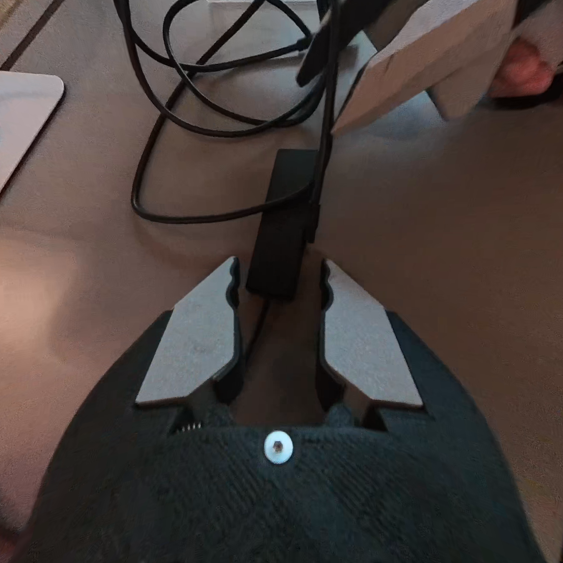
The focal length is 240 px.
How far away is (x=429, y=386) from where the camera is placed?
0.066 m

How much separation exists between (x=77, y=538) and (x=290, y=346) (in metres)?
0.114

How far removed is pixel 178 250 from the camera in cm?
17.8

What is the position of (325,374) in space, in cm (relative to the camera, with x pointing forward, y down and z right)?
(7.1, 2.8, 1.3)

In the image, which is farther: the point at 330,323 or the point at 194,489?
the point at 330,323

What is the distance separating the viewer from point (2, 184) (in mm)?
227

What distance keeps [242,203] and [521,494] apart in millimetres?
222

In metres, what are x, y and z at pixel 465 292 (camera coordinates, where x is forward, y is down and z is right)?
(0.136, 0.007, 0.105)

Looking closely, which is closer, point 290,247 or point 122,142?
point 290,247

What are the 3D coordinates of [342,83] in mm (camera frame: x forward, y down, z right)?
(191, -159, 49)

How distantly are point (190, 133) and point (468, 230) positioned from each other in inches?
8.89

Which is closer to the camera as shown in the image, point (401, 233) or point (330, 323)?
point (330, 323)

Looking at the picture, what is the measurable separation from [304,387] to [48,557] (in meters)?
0.114

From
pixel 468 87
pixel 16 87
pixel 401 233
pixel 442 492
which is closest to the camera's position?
pixel 442 492

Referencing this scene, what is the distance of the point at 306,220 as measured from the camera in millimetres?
154

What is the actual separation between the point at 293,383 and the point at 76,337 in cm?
16.2

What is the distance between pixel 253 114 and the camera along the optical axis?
0.200 meters

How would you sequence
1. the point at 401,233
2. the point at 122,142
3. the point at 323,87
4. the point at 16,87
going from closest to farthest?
the point at 401,233, the point at 323,87, the point at 122,142, the point at 16,87

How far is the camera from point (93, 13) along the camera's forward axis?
28.6 centimetres

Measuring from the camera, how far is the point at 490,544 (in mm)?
38

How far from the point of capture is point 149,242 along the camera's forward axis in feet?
0.606

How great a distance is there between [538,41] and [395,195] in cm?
9.3

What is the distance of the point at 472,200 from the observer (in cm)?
14.9
